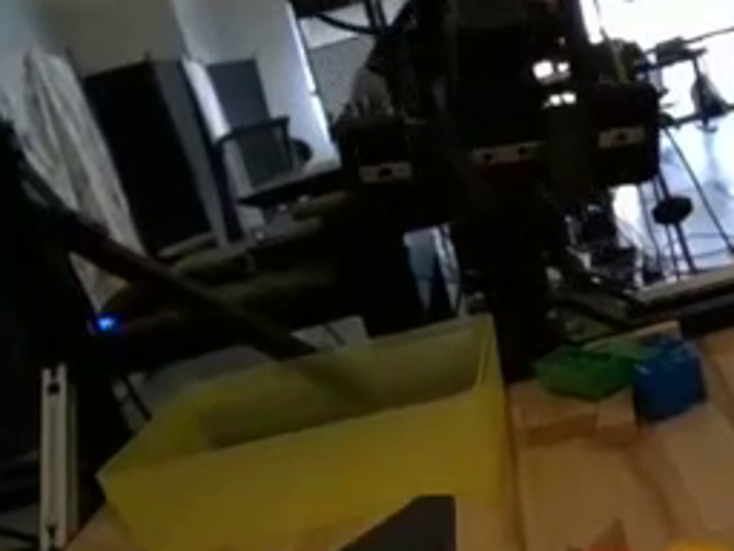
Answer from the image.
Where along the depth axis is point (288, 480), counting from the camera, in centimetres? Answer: roughly 59.2 cm
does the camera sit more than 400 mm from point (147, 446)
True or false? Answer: true
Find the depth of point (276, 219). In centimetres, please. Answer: roughly 123.9 cm
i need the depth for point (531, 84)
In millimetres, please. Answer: roughly 548 mm
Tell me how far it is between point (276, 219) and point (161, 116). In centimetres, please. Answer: roughly 416.0 cm
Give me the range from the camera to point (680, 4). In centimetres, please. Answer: roughly 456.9 cm
